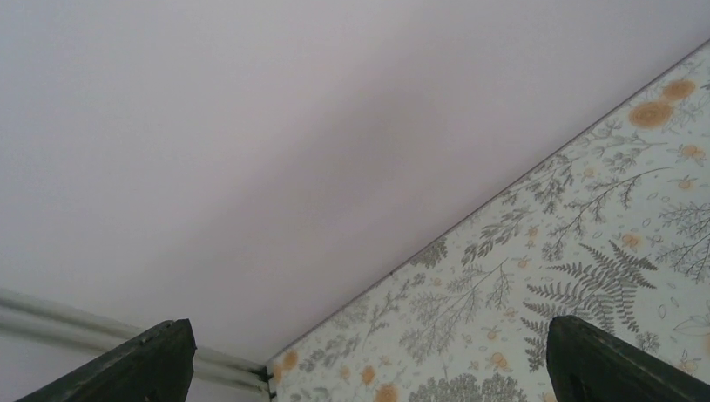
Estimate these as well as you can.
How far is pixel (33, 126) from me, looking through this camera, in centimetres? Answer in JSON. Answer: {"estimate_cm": 30.4}
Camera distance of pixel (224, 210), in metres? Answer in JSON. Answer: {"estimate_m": 0.405}
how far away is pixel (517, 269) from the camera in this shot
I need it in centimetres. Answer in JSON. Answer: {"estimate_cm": 43.0}
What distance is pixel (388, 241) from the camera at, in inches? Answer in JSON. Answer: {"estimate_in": 20.1}
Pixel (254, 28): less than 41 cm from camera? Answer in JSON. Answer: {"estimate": true}
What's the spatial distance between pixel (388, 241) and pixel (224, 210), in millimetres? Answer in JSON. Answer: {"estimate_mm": 218}
